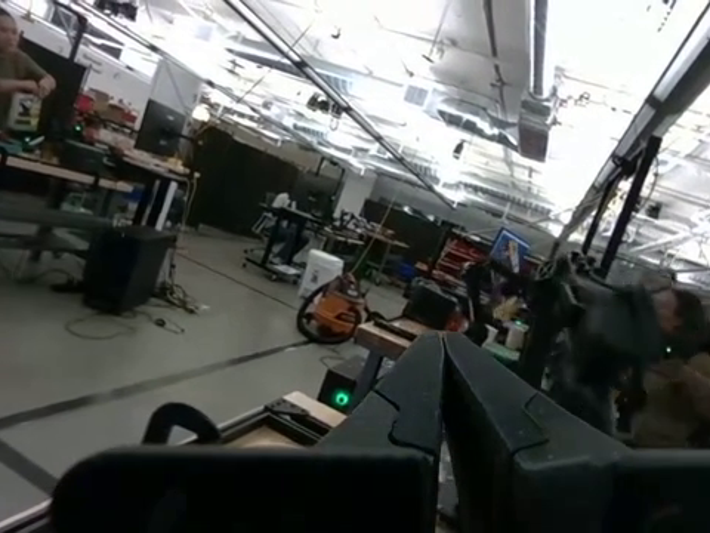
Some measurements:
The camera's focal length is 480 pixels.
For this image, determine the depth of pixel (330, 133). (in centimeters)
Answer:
619.5 centimeters, roughly.
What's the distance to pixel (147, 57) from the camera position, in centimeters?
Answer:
542.8 centimeters or so.
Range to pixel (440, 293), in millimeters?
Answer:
About 2489 millimeters.
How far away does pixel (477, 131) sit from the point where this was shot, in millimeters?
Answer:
Pixel (477, 131) sits about 5764 millimeters away.
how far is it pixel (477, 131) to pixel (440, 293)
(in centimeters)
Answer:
approx 388.5 centimeters
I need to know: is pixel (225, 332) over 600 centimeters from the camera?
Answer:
Nope.
